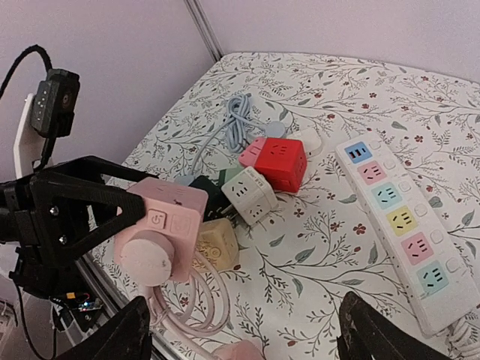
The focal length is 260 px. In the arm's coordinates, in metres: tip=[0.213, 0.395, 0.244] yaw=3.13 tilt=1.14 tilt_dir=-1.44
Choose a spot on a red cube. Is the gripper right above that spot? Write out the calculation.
Red cube: at (280, 163)
Spot straight below the gripper: (299, 336)
Error right in the image: about 0.007 m, ignoring height (the point only appears left of the landing spot because of the viewpoint)
Error up in the image: about 0.225 m
Image right, in the arm's axes = (cos(yaw), sin(yaw)) = (cos(3.13), sin(3.13)) = (-1.000, 0.012)
Image up, in the arm's axes = (-sin(yaw), cos(yaw)) = (-0.012, -1.000)
Move = error right * image right + error up * image up = 0.007 * (-1.000, 0.012) + 0.225 * (-0.012, -1.000) = (-0.010, -0.225) m
New position = tip + move = (0.213, 0.395) + (-0.010, -0.225) = (0.203, 0.170) m
Distance to move = sqrt((-0.010)^2 + (-0.225)^2) = 0.225 m
Lined up (within 0.02 m)? 0.225 >= 0.02, so no
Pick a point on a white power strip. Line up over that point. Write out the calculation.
White power strip: at (432, 271)
Spot straight below the gripper: (299, 336)
Error right in the image: about 0.169 m
Error up in the image: about 0.038 m
Image right, in the arm's axes = (cos(yaw), sin(yaw)) = (cos(3.13), sin(3.13)) = (-1.000, 0.012)
Image up, in the arm's axes = (-sin(yaw), cos(yaw)) = (-0.012, -1.000)
Move = error right * image right + error up * image up = 0.169 * (-1.000, 0.012) + 0.038 * (-0.012, -1.000) = (-0.169, -0.036) m
New position = tip + move = (0.213, 0.395) + (-0.169, -0.036) = (0.044, 0.359) m
Distance to move = sqrt((-0.169)^2 + (-0.036)^2) = 0.173 m
Lined up already (within 0.02 m)? 0.173 >= 0.02, so no
